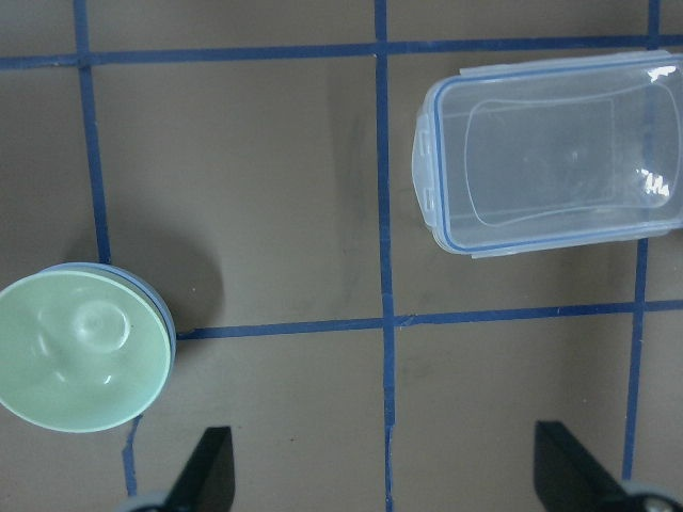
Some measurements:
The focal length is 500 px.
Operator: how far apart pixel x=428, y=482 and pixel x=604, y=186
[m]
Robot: 0.318 meters
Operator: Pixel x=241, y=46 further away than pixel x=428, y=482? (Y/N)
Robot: N
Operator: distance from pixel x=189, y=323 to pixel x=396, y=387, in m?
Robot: 0.200 meters
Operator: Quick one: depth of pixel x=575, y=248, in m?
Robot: 0.457 meters
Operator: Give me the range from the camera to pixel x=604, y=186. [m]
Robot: 0.373 meters
